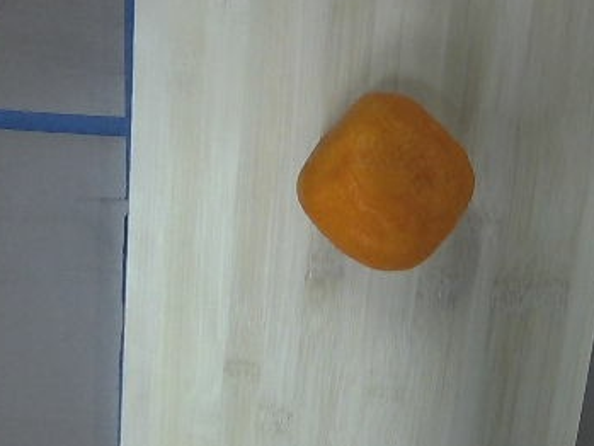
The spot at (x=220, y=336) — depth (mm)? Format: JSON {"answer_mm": 413}
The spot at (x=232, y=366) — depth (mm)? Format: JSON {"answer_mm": 416}
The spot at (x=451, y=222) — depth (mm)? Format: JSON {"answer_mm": 328}
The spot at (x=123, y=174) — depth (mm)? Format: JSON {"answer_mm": 413}
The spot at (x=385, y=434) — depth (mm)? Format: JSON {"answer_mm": 417}
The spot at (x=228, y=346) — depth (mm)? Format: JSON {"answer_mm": 414}
